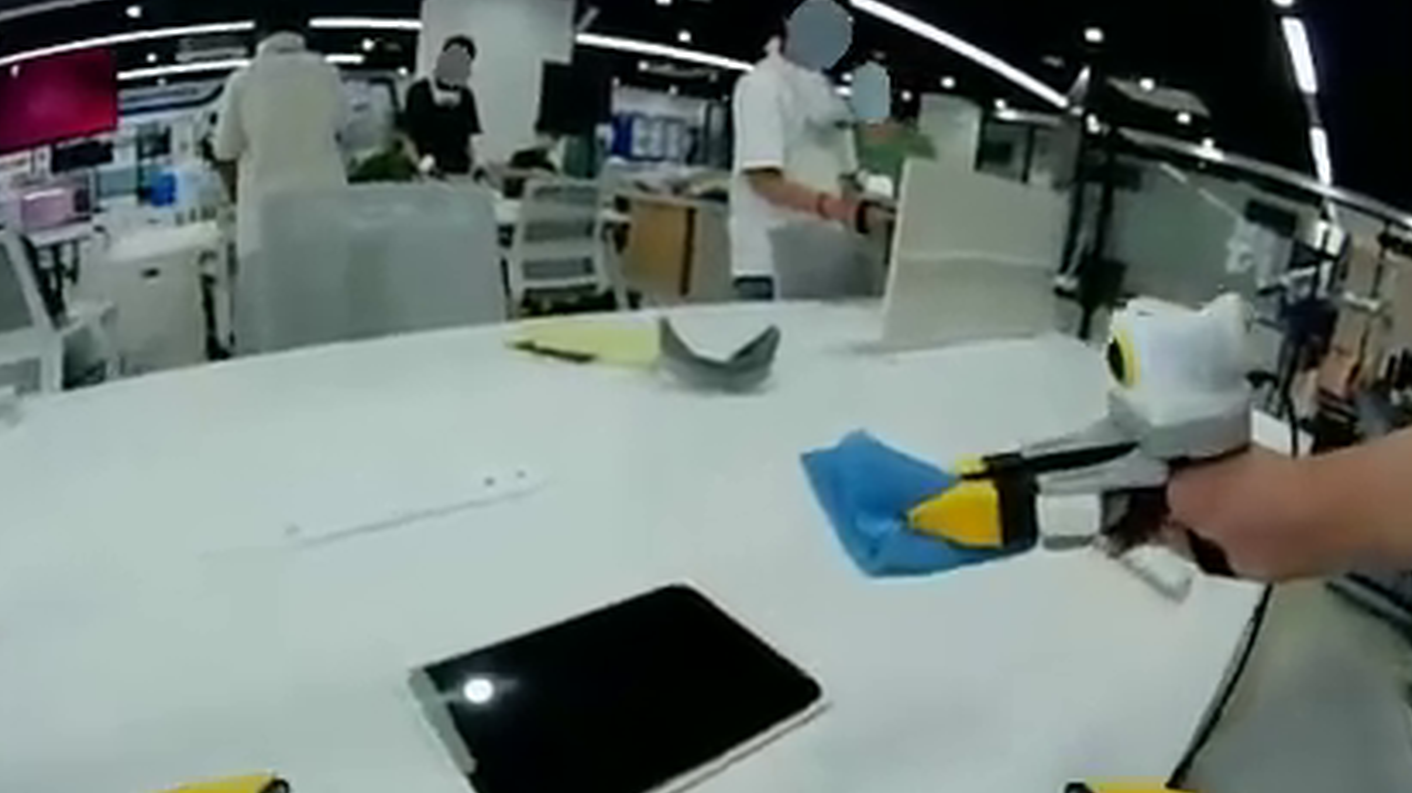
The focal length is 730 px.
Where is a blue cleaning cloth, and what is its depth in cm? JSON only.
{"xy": [867, 485], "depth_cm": 35.9}
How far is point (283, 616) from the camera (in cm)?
47.9
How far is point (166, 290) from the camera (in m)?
2.20
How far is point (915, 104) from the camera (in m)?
5.37
